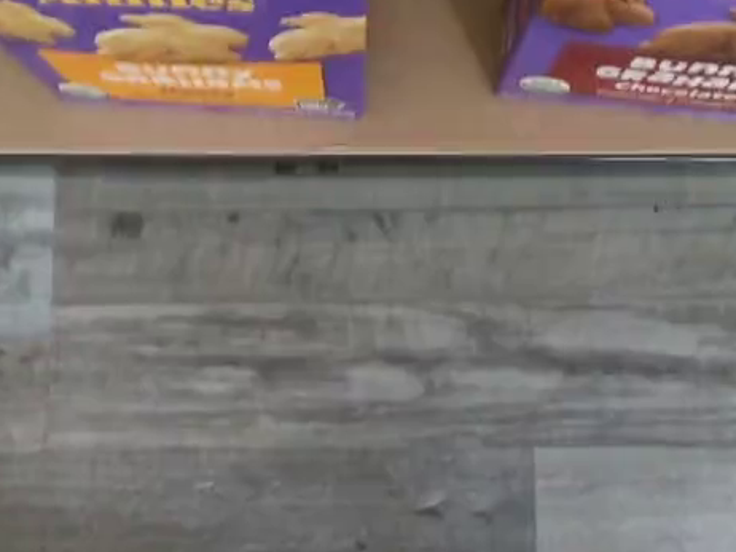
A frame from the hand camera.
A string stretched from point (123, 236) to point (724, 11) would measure 31.0 centimetres.
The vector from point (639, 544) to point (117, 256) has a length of 30.3 centimetres.
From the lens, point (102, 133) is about 43.5 centimetres away.
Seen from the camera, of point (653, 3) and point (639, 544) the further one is point (639, 544).
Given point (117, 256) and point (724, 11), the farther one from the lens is point (117, 256).
